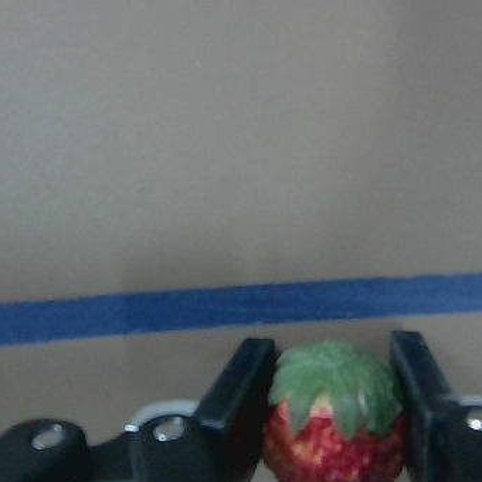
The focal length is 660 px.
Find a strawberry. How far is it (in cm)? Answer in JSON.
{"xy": [333, 431], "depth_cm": 12.5}
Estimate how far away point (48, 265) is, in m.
0.14
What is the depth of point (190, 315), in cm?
14.6
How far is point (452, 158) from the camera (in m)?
0.14
